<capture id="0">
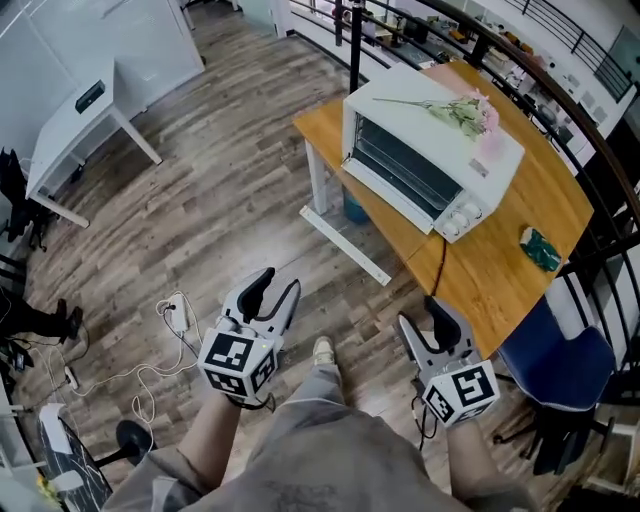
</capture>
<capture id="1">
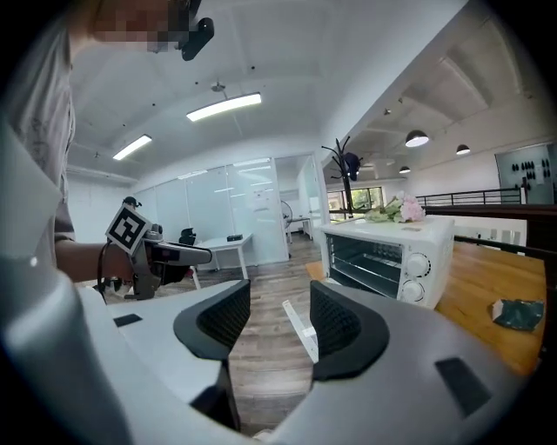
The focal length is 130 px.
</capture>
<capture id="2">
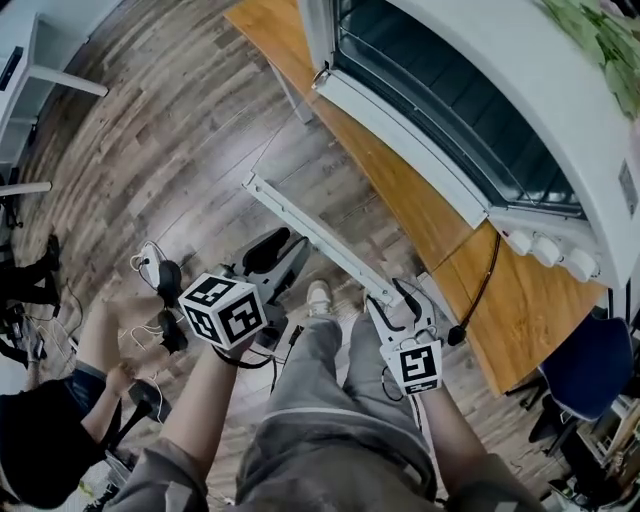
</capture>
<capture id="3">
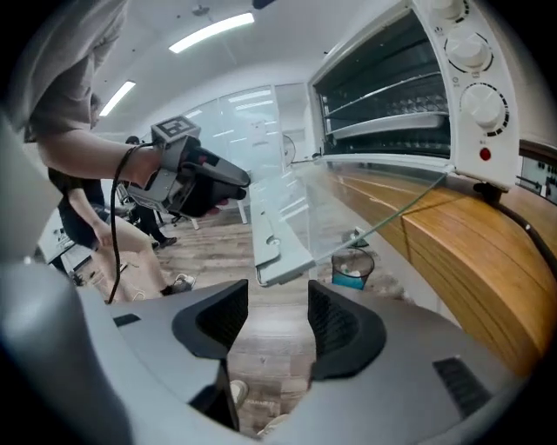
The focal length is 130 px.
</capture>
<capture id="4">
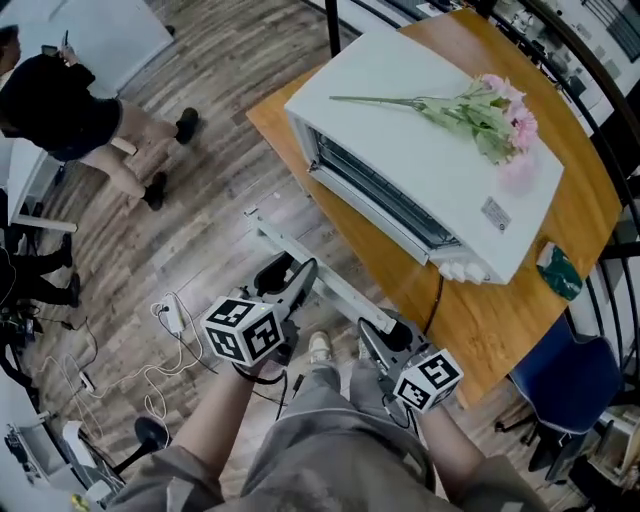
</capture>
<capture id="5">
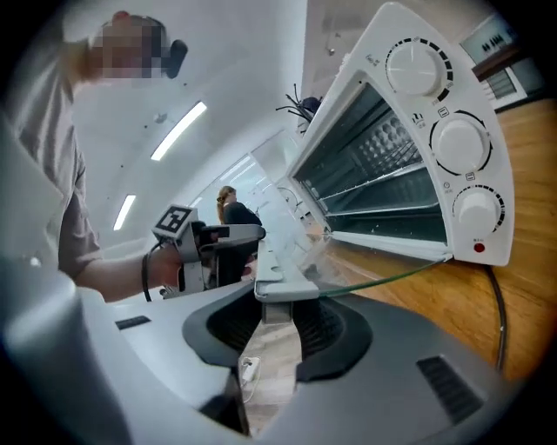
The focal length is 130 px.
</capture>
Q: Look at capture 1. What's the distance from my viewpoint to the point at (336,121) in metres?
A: 1.88 m.
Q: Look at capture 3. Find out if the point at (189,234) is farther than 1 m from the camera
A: Yes.
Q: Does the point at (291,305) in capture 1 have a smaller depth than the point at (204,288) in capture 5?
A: No.
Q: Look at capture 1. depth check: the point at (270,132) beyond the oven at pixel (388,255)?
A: Yes.
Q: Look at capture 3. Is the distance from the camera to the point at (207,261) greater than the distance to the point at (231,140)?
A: No.
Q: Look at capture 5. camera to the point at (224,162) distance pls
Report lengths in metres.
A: 2.73 m.
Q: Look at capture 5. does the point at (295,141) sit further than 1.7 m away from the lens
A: Yes.
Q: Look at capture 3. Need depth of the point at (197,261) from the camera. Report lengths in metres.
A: 1.27 m.
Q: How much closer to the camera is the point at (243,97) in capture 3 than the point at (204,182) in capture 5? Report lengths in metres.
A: 0.79 m.
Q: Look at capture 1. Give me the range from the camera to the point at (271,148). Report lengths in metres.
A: 2.84 m.
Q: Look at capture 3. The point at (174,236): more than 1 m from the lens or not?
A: Yes.
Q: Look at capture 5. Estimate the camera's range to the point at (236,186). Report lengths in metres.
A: 2.81 m.
